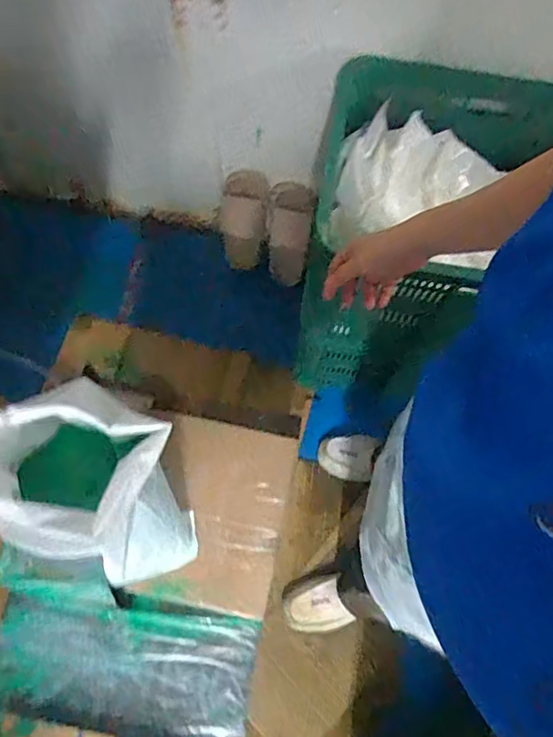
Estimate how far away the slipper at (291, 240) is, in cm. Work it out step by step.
Edges: (296, 182), (282, 284)
Real size across the view: about 24.2 cm
Size in pixels = sqrt((296 - 282)^2 + (284 - 182)^2) = 103 px
Focal length: about 550 px
Distance = focal length * real size / size in pixels = 550 * 24.2 / 103 = 129.2 cm
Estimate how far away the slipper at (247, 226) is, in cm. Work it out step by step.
Edges: (247, 170), (238, 269)
Real size across the view: about 23.1 cm
Size in pixels = sqrt((247 - 238)^2 + (269 - 170)^2) = 99 px
Distance = focal length * real size / size in pixels = 550 * 23.1 / 99 = 128.3 cm
